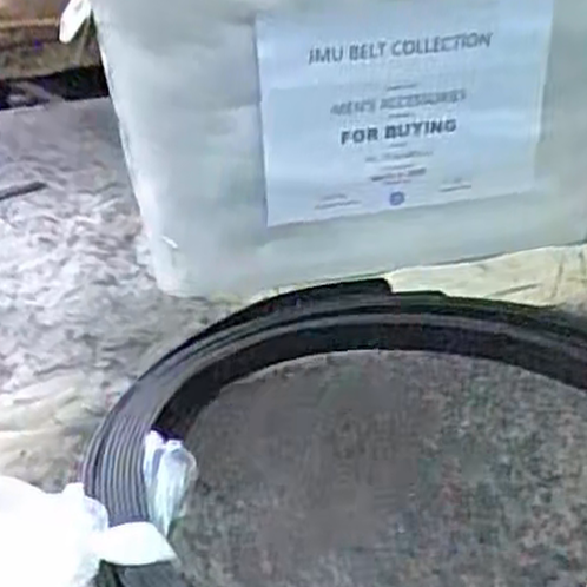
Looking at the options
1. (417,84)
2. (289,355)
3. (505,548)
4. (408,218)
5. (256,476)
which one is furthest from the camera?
(408,218)

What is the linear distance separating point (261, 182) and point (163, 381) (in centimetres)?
26.8

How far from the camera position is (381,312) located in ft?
2.738

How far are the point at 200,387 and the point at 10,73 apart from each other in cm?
185.5

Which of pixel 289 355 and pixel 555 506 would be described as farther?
pixel 289 355

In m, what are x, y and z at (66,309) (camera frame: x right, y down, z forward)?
(-0.236, 0.017, 0.943)

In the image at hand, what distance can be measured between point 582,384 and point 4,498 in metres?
0.480

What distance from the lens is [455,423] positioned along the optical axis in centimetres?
69.9

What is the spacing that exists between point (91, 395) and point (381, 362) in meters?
0.254

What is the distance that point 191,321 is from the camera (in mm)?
925

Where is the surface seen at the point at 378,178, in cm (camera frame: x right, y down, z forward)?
(8.8, -11.7, 93.7)

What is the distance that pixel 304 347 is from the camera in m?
0.816

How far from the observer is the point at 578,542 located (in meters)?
0.569

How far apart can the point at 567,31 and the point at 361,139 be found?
0.267 m

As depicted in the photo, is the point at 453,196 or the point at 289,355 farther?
the point at 453,196

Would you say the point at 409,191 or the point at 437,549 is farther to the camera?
the point at 409,191

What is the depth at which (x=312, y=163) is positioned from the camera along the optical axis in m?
0.928

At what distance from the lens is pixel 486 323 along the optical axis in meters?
0.814

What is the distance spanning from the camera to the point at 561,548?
56.4cm

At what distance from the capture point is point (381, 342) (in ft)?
2.698

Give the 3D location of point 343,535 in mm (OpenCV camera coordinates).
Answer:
(33, 160, 580)

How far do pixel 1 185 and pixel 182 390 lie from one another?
31.17 inches

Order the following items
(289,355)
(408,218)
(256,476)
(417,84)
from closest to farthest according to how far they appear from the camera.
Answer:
(256,476)
(289,355)
(417,84)
(408,218)
